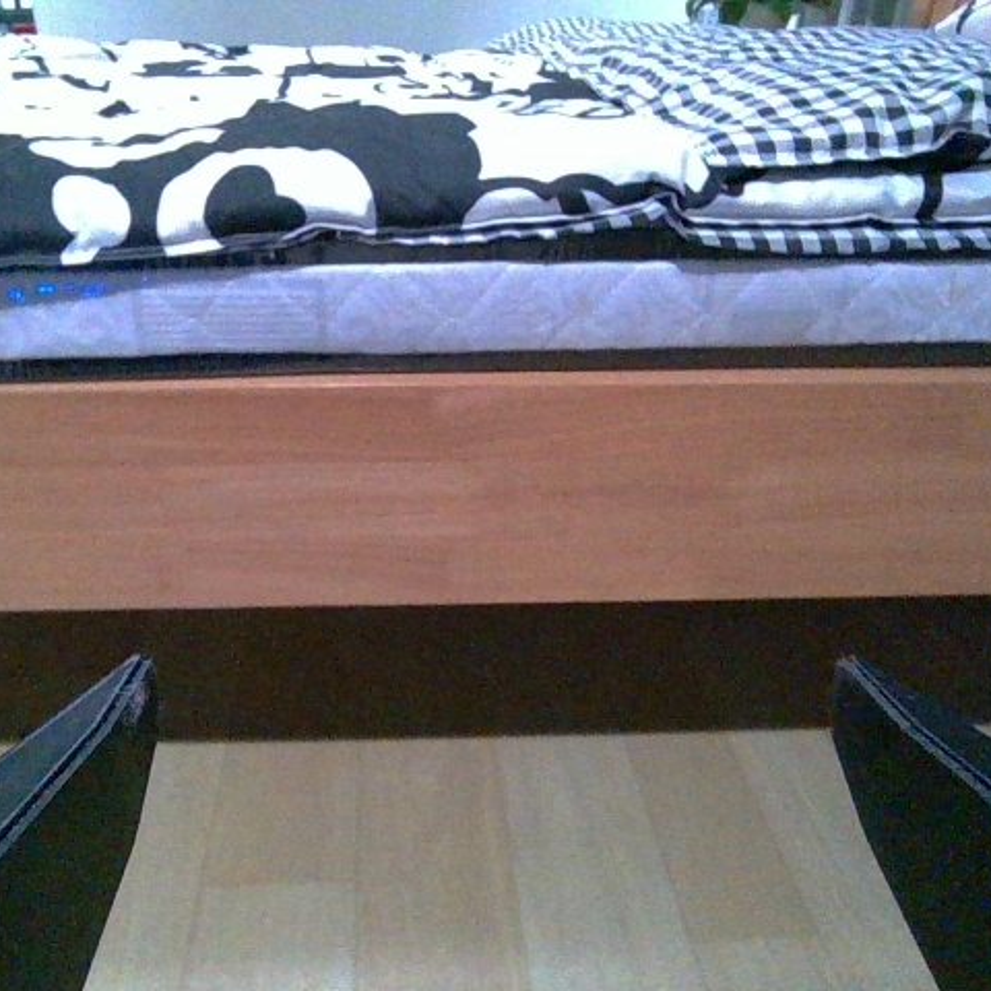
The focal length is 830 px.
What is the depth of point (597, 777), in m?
0.752
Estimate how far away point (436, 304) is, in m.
0.491
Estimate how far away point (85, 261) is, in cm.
45.6
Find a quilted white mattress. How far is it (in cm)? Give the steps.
Position in the image: (455, 308)
Opposite edges: (420, 265), (421, 352)
Apparent size = √((421 − 420)² + (352 − 265)²) = 87 px
Physical size ≈ 5.1 cm
Distance = focal length × physical size ÷ apparent size = 830 × 5.1 ÷ 87 = 48.7 cm
